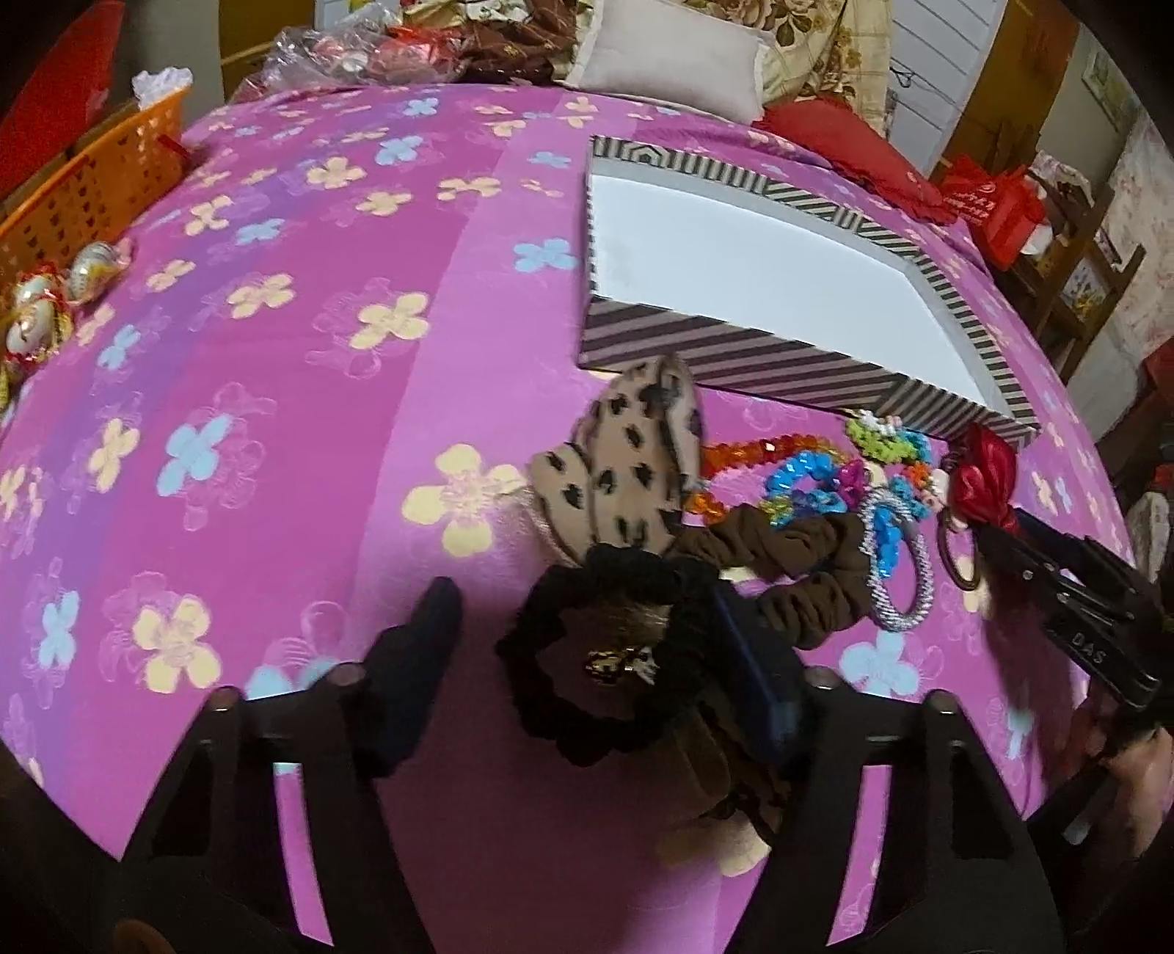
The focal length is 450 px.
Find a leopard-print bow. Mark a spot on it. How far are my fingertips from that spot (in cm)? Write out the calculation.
Where the fingertips would meet: pixel (580, 598), depth ≈ 13.1 cm
Leopard-print bow: pixel (617, 485), depth ≈ 11.2 cm
Forward = object depth - fingertip depth = 11.2 - 13.1 = -1.9 cm
Right of the fingertips ≈ 0.9 cm
Down from the fingertips ≈ -3.4 cm
Distance = √(forward² + right² + down²) = √((-1.9)² + 0.9² + (-3.4)²) = 4.0 cm
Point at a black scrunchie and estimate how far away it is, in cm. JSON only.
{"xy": [646, 577], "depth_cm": 10.4}
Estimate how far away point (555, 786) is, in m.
0.10
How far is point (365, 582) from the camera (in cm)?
12.5
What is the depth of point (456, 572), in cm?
13.3
